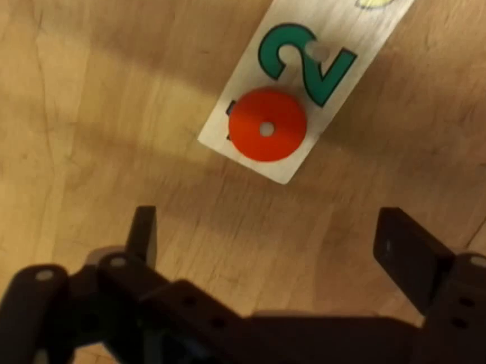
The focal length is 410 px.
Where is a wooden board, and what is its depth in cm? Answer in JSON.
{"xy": [341, 3], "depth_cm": 18.9}
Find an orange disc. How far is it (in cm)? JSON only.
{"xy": [267, 116], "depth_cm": 19.4}
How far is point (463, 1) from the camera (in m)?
0.185
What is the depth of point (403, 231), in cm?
13.8
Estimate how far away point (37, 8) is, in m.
0.207
